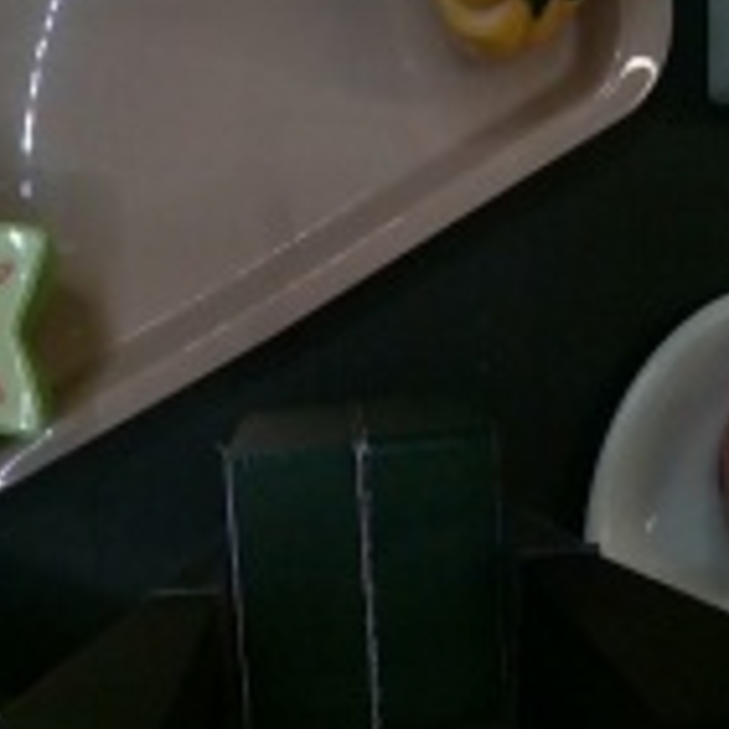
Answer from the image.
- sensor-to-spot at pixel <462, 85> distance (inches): 7.4
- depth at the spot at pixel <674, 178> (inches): 7.6
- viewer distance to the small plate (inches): 7.1
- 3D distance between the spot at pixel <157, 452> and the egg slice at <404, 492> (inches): Can't see any egg slice.
